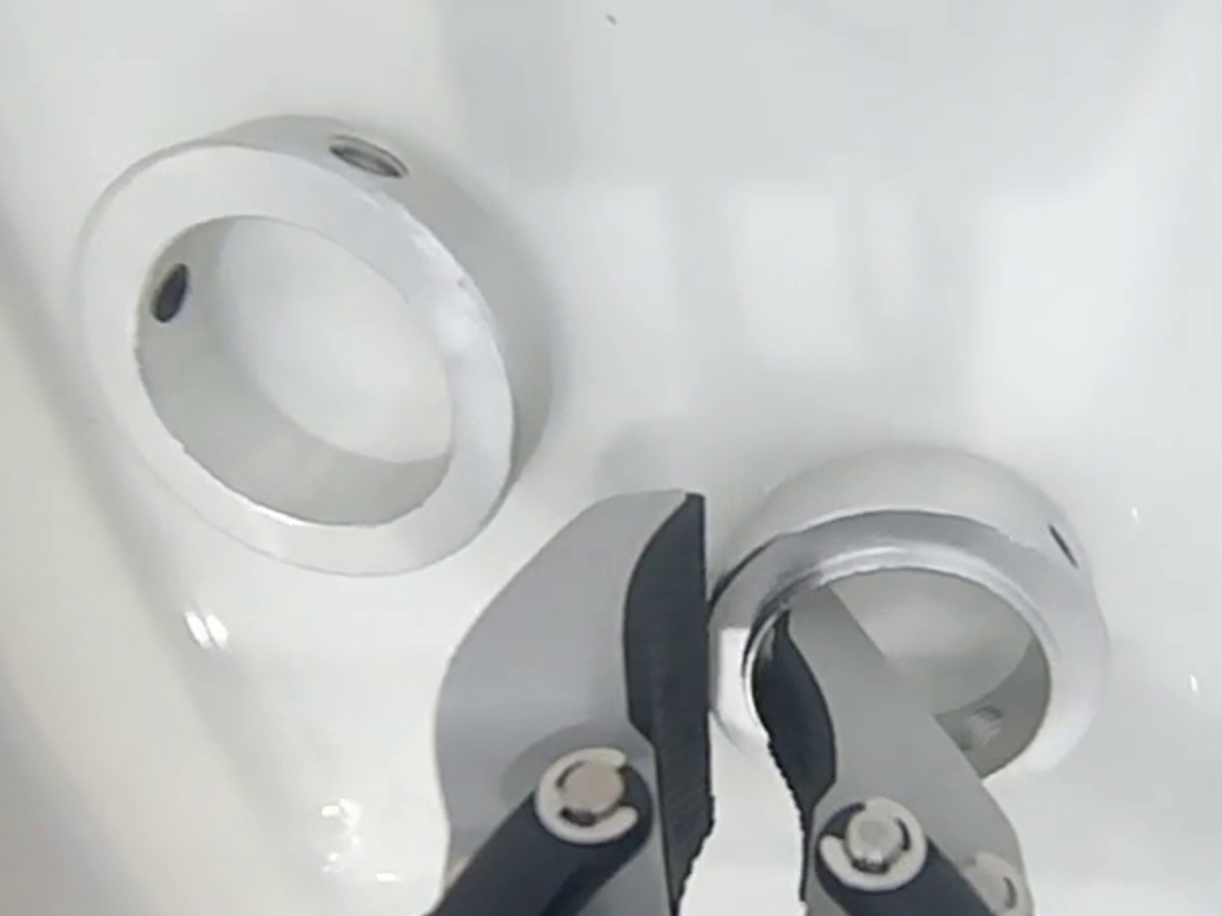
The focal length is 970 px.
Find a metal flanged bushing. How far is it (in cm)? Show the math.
Pixel: (914, 515)
Opposite edges: (717, 586), (1102, 624)
Span in the image = sqrt((1102 - 717)^2 + (624 - 586)^2) = 387 px
Real span: about 4.5 cm
Distance from the camera = focal length * real span / span in the image = 970 * 4.5 / 387 = 11.3 cm
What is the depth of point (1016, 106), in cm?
9.3
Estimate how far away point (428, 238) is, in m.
0.093
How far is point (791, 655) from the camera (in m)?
0.113
